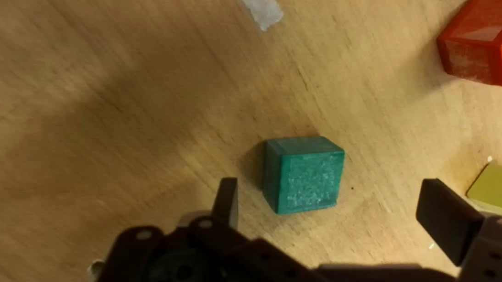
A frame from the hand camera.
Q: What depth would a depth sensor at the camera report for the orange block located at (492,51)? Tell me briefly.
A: About 16.0 cm.
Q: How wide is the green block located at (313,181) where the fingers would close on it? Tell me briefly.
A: About 4.1 cm, judging by the image.
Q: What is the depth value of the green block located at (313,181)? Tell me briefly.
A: It's about 16.5 cm away.
